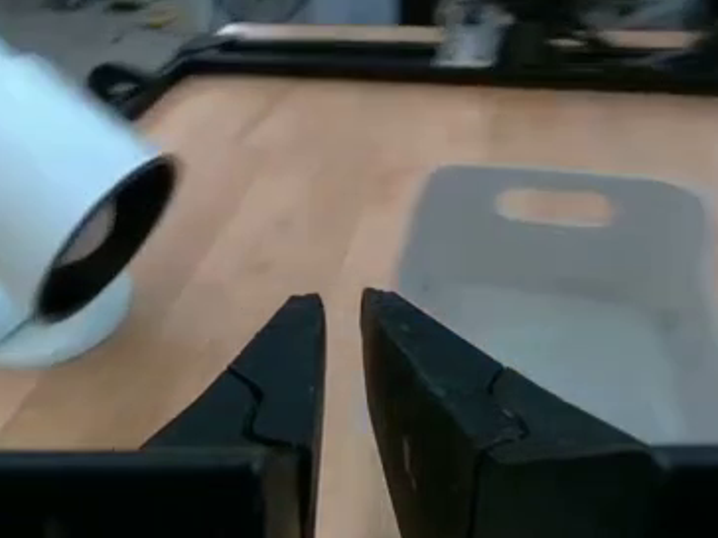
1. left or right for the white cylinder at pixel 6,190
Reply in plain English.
The side of the gripper that the white cylinder at pixel 6,190 is on is the left.
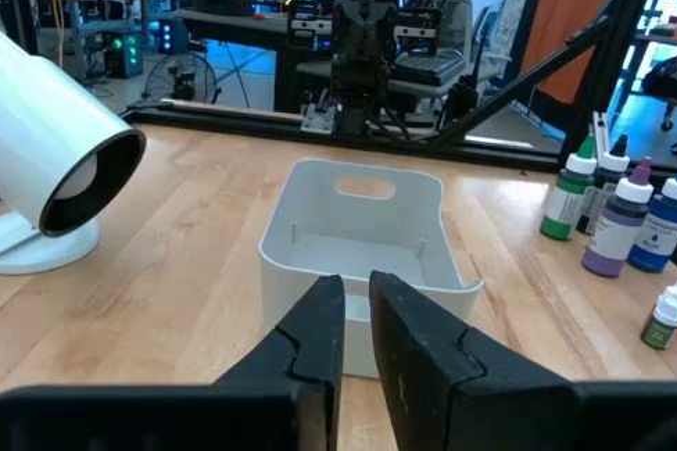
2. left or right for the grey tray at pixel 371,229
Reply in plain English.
The side of the gripper that the grey tray at pixel 371,229 is on is the right.
